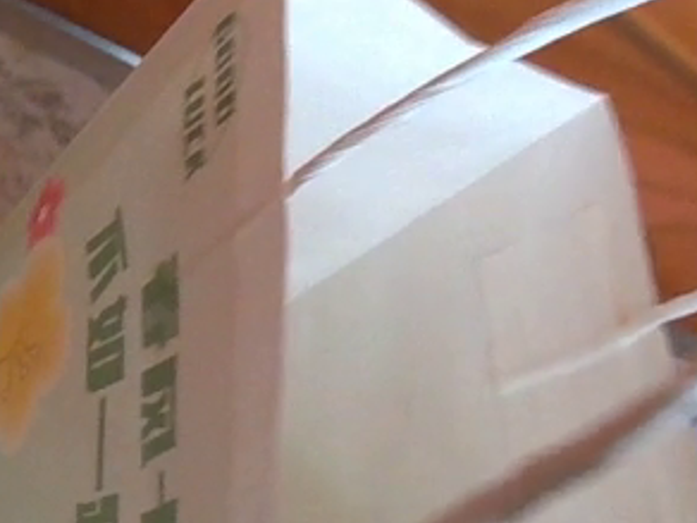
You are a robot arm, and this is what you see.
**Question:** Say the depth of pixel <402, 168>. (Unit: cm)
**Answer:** Estimated at 25.3 cm.

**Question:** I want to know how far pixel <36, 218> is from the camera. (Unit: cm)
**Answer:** Its depth is about 26.2 cm.

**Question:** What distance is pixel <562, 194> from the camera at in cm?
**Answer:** Approximately 25.3 cm.

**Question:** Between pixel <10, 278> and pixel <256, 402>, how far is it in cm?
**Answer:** It comes to 14.3 cm.

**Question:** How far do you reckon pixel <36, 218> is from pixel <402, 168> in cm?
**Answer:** About 10.4 cm.

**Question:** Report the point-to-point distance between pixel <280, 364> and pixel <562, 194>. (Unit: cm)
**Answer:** About 13.3 cm apart.

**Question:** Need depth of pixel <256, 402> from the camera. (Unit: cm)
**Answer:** Somewhere near 14.7 cm.

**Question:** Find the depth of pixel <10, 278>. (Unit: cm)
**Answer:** That's 26.3 cm.

